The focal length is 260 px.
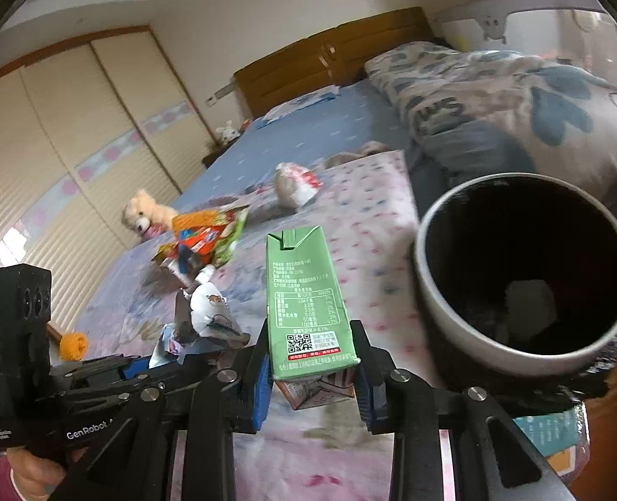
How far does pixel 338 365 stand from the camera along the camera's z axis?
0.279 ft

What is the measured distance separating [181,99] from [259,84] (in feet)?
2.798

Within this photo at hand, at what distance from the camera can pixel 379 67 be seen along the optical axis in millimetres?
1476

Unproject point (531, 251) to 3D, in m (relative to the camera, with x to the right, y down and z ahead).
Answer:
(0.255, -0.001, 0.220)

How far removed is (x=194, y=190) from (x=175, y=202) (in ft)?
0.407

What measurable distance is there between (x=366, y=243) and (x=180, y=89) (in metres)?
2.857

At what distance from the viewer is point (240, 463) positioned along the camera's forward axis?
0.134 metres

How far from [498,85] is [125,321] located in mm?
784

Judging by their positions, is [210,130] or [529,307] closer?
[529,307]

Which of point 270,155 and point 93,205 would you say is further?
point 93,205

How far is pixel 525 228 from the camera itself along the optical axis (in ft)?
0.708

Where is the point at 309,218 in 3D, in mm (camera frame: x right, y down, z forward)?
(1, -41, 342)

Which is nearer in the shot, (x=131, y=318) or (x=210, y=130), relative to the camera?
(x=131, y=318)

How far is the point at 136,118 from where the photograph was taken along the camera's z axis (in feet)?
5.367

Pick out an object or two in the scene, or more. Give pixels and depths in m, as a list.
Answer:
- green milk carton (309,302): 0.109 m
- waste bin (467,341): 0.130 m

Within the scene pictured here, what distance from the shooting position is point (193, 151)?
2.267m

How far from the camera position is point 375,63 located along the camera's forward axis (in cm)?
154.5

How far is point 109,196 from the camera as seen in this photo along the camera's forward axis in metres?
1.411
